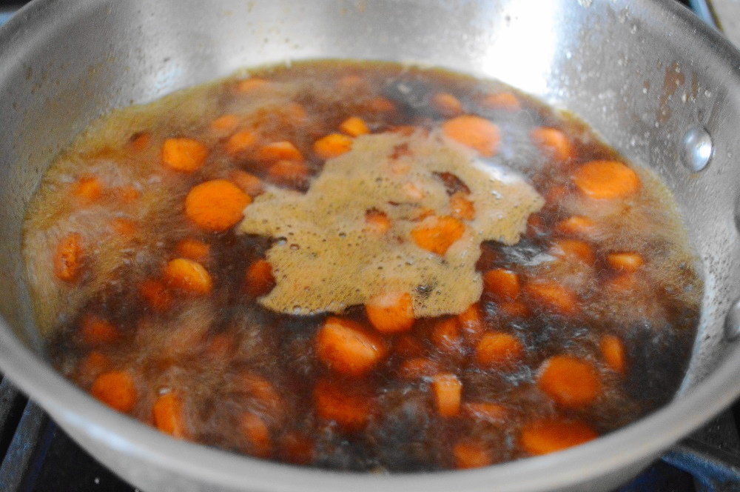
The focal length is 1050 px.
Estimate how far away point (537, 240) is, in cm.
40.6
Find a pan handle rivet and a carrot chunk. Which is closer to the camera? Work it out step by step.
Pan handle rivet: pixel (696, 149), depth ≈ 42.4 cm
Carrot chunk: pixel (554, 436), depth ≈ 33.8 cm
Compare the depths: 33.8 < 42.4
Closer to the camera: carrot chunk
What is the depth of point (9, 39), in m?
0.377
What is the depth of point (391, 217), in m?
0.414
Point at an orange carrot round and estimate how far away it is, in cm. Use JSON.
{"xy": [348, 347], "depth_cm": 35.9}
